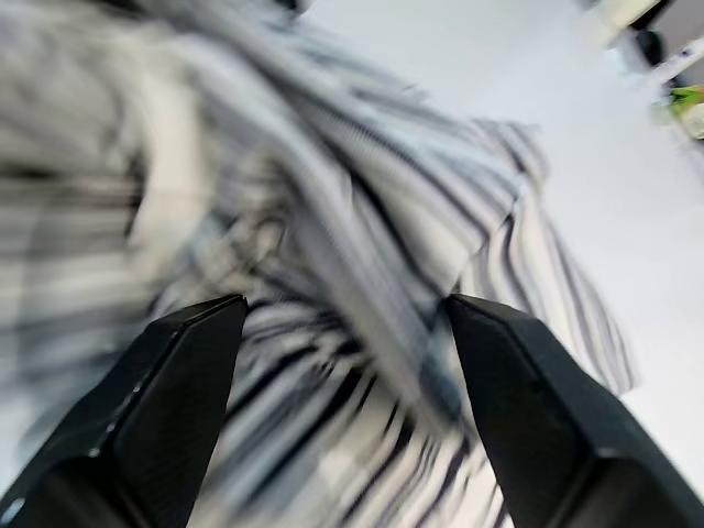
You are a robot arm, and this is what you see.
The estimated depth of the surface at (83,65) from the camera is 0.09 m.
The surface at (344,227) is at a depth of 0.09 m.
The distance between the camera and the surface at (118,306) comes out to 0.09 m.
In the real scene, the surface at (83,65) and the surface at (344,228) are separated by 0.09 m, point to point.
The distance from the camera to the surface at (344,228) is 0.09 m.
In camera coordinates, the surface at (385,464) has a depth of 0.10 m.
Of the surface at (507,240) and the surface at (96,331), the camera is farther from the surface at (507,240).
